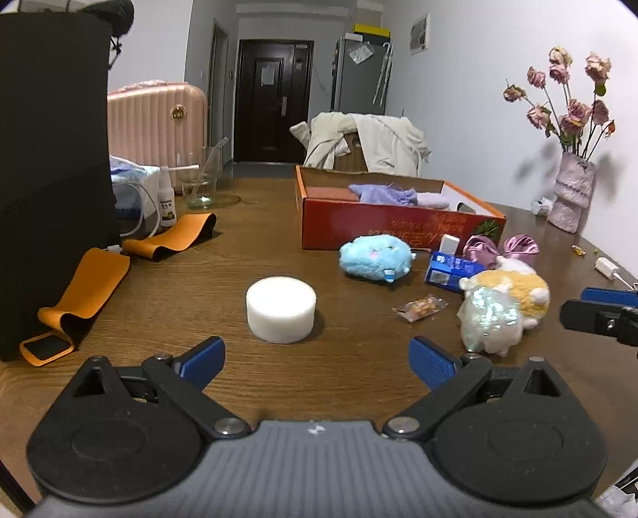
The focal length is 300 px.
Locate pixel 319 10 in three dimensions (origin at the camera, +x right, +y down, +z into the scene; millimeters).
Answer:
(20, -3774, 3182)

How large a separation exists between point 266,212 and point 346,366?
348 mm

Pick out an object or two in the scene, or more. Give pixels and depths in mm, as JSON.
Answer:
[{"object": "blue plush", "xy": [375, 257], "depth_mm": 325}, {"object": "table", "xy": [255, 255], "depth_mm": 372}, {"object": "white foam puck", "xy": [281, 309], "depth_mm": 234}, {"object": "red box", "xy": [399, 223], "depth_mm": 388}]

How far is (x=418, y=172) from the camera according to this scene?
1.199 metres

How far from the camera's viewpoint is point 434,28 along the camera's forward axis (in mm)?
1508

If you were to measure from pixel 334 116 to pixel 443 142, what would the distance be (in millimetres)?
881

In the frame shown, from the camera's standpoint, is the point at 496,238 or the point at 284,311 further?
the point at 496,238

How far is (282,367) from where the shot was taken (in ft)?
0.722

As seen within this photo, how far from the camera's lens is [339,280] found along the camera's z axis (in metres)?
0.336

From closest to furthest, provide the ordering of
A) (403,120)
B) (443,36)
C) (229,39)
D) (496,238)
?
(496,238), (403,120), (443,36), (229,39)

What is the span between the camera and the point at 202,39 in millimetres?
2234

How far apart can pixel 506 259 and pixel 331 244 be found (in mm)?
233

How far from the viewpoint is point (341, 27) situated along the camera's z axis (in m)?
3.525

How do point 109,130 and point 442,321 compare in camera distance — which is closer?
point 442,321

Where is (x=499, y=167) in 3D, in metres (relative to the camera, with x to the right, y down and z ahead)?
(0.829, -0.450, 1.133)

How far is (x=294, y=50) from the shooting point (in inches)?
146.49

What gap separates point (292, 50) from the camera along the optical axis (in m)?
3.720

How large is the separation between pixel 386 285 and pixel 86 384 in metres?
0.307
